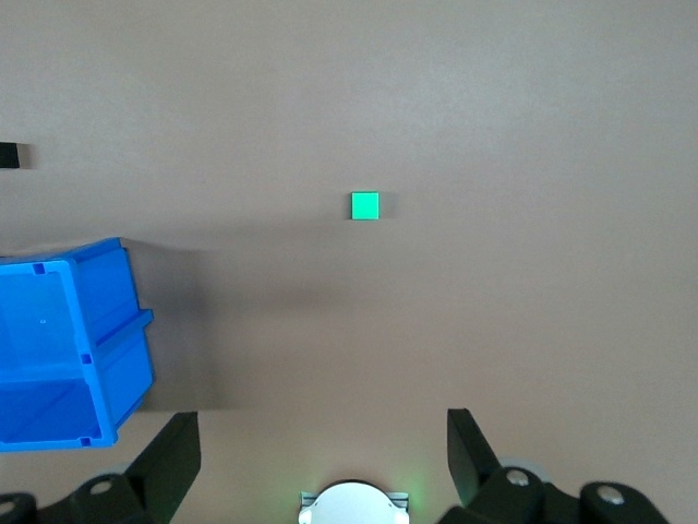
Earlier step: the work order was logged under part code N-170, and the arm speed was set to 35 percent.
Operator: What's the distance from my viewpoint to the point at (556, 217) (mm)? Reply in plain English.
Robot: It's 581 millimetres away.
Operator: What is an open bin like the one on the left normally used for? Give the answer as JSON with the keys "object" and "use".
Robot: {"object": "open bin", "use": "storing and sorting small items"}
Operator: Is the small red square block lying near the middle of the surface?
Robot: There is a small square block near the middle, but it is green rather than red.
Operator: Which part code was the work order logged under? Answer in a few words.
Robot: Part code N-170
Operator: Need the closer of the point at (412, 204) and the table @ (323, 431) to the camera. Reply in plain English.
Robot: The point at (412, 204) is nearer.
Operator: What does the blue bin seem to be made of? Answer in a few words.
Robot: Blue plastic, by the look of it.
